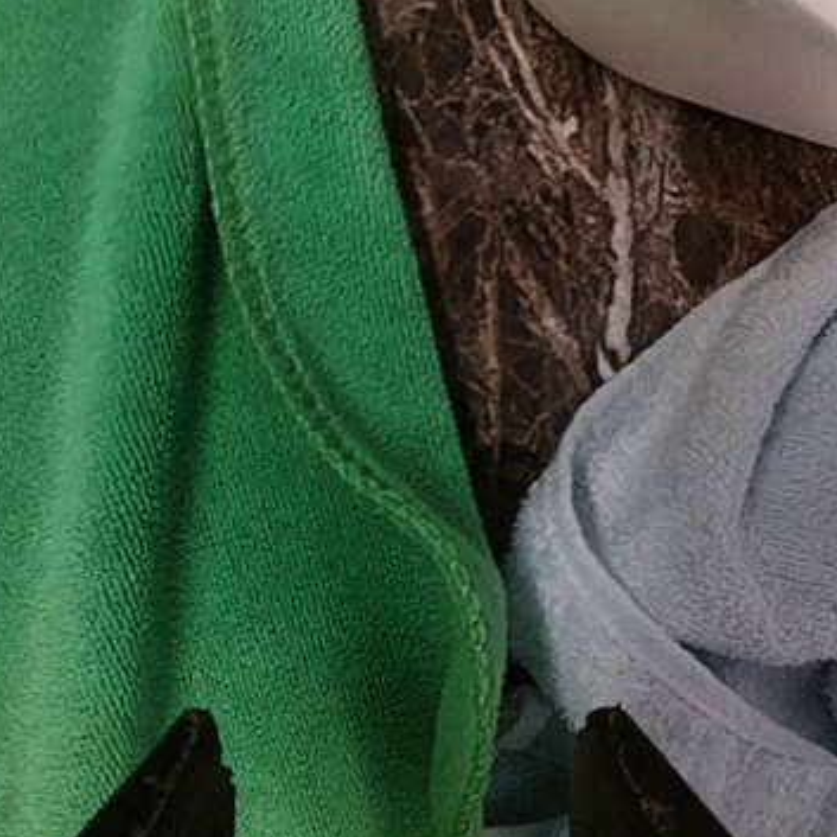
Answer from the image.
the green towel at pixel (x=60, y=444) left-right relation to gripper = Left
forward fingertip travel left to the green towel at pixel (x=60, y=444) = 1.8in
